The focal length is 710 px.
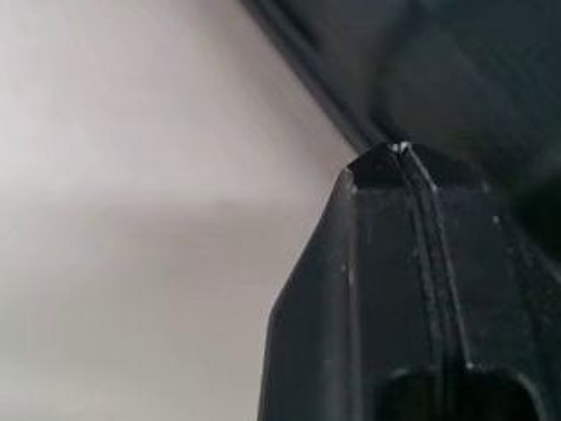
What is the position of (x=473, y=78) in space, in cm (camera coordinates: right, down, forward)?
(2.5, -1.7, 8.9)

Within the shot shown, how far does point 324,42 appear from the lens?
108 mm

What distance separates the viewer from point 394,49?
93 mm

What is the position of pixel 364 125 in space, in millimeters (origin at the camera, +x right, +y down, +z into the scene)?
(14, -14, 114)

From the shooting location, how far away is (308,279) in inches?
2.74

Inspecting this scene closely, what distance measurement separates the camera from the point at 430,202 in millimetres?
73

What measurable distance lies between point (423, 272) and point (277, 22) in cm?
7.3

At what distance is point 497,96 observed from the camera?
0.09 meters

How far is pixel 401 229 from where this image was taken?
70 millimetres

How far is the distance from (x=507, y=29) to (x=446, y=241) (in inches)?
1.44

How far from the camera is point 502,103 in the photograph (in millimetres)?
88

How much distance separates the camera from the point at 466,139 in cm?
9.2

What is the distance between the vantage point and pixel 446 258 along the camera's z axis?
0.07 metres

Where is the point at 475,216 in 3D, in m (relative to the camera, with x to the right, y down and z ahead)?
(0.020, 0.001, 0.071)
